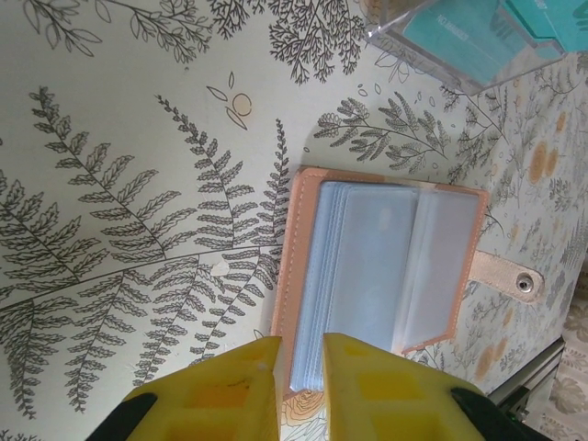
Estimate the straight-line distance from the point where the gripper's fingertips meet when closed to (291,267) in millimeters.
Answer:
53

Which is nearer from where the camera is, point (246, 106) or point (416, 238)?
point (246, 106)

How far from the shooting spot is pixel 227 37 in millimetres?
112

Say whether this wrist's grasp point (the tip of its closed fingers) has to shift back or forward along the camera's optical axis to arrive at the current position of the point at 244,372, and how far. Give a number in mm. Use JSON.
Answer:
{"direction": "back", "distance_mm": 22}

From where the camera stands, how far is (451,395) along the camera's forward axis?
0.201 feet

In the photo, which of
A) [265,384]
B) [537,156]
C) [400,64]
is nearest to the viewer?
[265,384]

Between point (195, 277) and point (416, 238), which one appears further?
point (416, 238)

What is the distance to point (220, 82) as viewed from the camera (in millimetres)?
114

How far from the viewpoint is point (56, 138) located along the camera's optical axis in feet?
0.293

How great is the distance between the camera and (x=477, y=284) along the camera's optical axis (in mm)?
298

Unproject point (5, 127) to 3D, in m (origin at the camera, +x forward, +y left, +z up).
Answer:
(0.083, 0.068, 0.022)

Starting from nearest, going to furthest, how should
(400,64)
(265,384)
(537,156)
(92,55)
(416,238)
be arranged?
(265,384) < (92,55) < (400,64) < (416,238) < (537,156)

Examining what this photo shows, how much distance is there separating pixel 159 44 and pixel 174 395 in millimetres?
90

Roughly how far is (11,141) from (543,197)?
0.424 m

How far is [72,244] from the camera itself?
9.7 centimetres

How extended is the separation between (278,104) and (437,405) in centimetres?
10.6

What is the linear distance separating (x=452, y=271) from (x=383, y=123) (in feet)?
0.368

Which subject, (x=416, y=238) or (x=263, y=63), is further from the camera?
(x=416, y=238)

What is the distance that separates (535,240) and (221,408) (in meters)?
0.414

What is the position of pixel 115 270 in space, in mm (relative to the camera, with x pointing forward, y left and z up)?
(106, 54, -15)

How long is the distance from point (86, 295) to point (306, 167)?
8.8cm

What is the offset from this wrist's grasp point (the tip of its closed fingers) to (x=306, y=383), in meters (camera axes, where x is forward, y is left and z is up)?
(0.067, -0.002, -0.039)

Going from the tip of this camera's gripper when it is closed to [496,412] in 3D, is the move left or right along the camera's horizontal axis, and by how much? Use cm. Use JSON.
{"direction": "right", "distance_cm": 3.0}

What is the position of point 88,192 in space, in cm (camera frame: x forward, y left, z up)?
(9.7, 5.7, 0.8)

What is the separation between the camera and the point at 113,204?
102mm

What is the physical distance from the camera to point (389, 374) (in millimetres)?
71

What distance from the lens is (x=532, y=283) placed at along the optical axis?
0.214 m
